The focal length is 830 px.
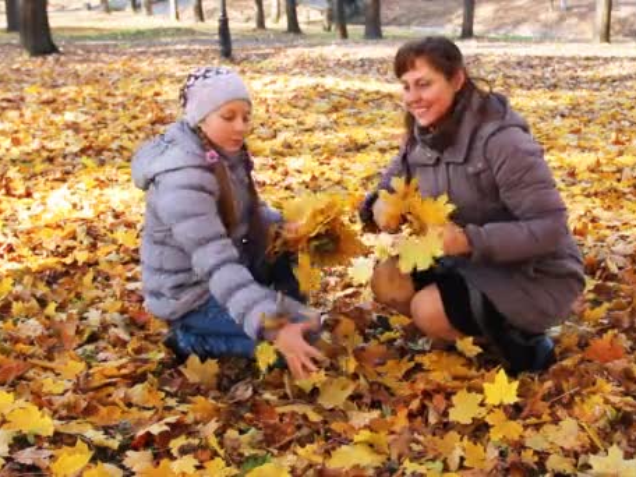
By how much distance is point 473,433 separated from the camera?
2.74 m

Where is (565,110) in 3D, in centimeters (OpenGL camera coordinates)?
(288, 148, -948)

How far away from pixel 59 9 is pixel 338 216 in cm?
5484

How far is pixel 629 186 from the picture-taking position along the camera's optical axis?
5.76m

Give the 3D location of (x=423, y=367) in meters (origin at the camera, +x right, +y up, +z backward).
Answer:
(0.41, -0.50, -3.20)

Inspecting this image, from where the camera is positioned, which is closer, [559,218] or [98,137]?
[559,218]

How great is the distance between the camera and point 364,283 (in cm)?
419

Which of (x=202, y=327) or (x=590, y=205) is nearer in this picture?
(x=202, y=327)

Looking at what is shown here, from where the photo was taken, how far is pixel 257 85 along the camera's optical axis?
1185 cm

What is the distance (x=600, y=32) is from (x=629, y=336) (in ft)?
63.2

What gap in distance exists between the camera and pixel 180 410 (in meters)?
2.92

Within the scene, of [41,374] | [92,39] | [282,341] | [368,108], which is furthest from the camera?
[92,39]

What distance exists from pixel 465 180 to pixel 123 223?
9.59 feet

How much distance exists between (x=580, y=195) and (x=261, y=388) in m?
3.36

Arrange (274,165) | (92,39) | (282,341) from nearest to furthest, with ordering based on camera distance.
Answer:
(282,341)
(274,165)
(92,39)

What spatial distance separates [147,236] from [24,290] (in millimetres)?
1169

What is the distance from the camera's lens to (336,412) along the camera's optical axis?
289 cm

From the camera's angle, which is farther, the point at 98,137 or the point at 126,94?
the point at 126,94

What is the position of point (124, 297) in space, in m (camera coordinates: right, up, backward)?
(-0.94, -0.29, -4.08)

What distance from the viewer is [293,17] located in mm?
26591

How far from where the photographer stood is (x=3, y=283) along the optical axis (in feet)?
13.3

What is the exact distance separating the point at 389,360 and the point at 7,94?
8.80m

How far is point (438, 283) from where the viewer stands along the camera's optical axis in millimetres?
3143
